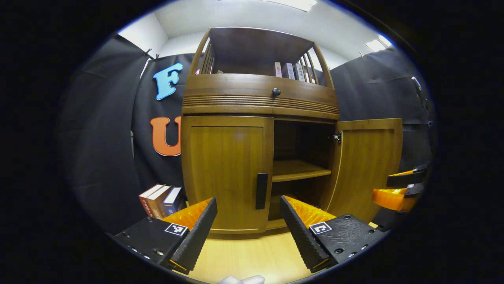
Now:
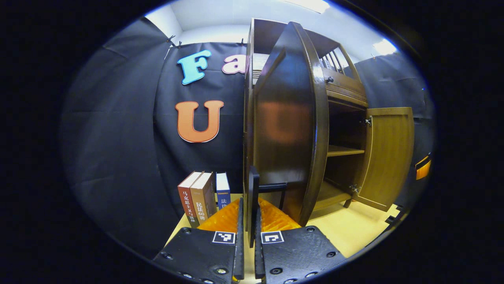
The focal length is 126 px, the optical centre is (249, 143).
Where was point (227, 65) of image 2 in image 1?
hidden
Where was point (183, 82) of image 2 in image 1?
[157, 97]
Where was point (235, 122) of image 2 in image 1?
hidden
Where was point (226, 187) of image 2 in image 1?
[171, 201]
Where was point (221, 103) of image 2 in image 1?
hidden
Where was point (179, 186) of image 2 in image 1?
[140, 196]
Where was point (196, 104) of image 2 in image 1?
[167, 119]
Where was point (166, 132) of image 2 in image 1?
[144, 146]
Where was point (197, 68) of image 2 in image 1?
[170, 82]
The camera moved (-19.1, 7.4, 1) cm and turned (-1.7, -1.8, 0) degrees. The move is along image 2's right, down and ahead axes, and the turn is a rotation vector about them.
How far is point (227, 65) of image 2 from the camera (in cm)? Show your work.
In image 1: hidden, so can't triangulate
Depth: about 69.8 cm
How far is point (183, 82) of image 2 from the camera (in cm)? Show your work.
In image 1: (157, 97)
Lens distortion: too large to triangulate
Depth: about 64.8 cm
